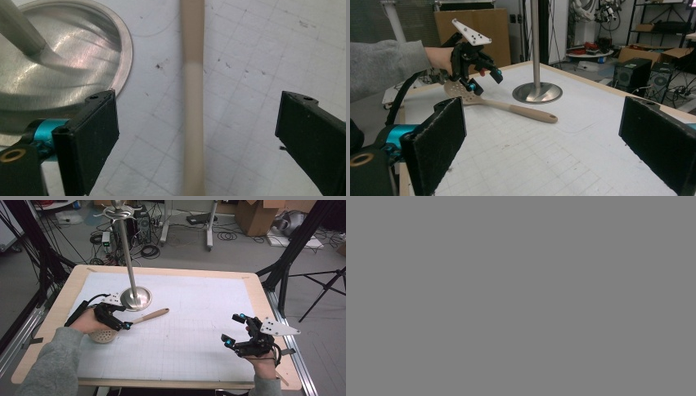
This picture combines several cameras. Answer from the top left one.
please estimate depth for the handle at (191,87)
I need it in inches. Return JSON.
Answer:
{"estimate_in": 6.6}
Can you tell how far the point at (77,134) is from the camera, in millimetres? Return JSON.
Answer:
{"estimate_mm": 63}
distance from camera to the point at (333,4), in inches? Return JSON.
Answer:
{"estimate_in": 8.0}
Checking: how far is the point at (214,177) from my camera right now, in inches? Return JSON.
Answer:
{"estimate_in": 5.5}
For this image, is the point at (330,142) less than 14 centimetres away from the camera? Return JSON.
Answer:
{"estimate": true}
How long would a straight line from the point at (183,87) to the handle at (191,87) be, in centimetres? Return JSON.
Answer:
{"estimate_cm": 0.7}
